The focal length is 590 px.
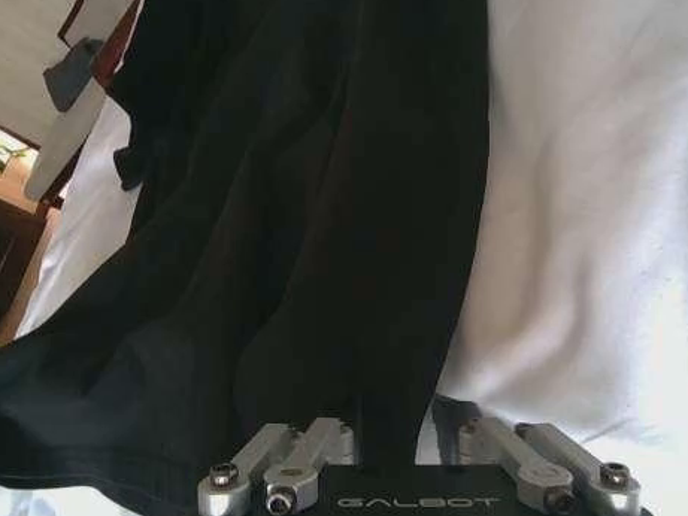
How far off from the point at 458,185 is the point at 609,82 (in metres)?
0.064

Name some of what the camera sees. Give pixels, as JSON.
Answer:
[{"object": "shirt", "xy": [300, 215]}]

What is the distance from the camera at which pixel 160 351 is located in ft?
1.052

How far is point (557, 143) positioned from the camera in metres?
0.205

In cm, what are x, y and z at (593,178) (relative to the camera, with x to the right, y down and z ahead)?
(8.3, -2.6, 19.1)

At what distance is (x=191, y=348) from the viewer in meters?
0.303

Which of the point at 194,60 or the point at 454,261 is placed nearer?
the point at 454,261

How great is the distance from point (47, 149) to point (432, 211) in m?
4.082

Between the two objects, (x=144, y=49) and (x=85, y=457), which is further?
(x=144, y=49)

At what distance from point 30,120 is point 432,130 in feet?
15.111

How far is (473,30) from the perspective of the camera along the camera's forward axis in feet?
0.829

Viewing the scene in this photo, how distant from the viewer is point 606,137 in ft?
0.629

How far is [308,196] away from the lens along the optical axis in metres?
0.302

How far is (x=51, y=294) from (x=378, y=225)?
1.633ft

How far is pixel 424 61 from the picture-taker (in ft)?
0.846

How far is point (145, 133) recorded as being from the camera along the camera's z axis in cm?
50.3

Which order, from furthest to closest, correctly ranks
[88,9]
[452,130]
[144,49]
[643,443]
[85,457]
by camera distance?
[88,9], [144,49], [85,457], [452,130], [643,443]

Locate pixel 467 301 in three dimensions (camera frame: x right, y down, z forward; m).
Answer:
(0.046, 0.017, 0.215)
